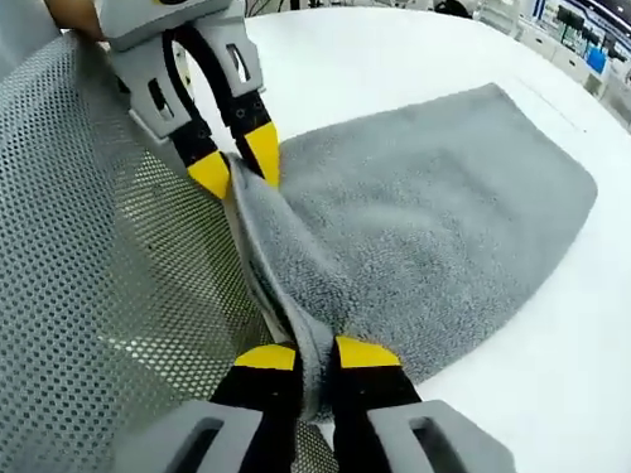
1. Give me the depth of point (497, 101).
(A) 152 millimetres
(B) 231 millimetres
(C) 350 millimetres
(B) 231 millimetres
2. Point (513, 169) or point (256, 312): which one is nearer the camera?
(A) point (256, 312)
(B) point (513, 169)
(A) point (256, 312)
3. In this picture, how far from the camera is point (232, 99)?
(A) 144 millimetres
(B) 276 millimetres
(A) 144 millimetres
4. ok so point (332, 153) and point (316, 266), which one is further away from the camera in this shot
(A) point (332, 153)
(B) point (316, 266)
(A) point (332, 153)
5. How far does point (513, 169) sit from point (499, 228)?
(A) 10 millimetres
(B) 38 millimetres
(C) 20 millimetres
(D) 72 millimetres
(D) 72 millimetres
